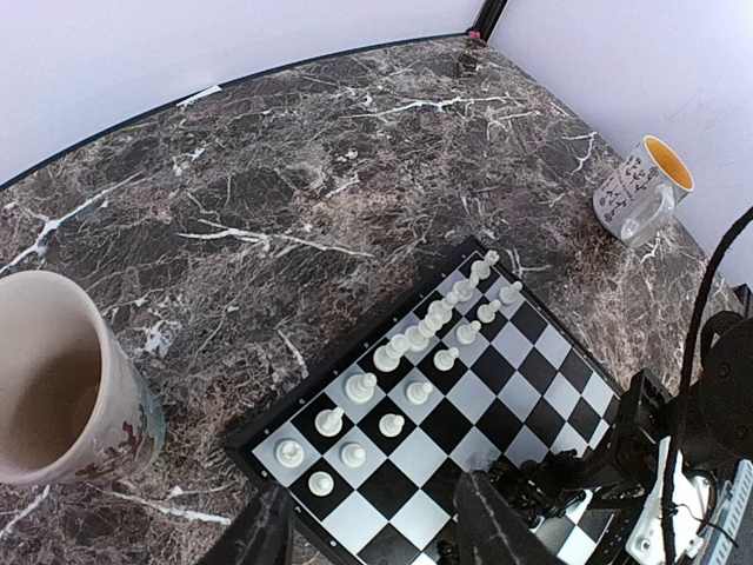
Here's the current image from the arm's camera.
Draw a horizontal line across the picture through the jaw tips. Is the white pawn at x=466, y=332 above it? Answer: Yes
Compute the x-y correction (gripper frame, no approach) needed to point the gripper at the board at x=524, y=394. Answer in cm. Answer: 12.4cm right, 11.7cm down
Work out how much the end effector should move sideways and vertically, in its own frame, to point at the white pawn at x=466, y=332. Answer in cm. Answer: 7.5cm right, 7.3cm down
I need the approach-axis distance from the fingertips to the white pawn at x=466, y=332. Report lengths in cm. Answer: Roughly 20.4cm
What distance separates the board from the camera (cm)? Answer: Roughly 30.1cm
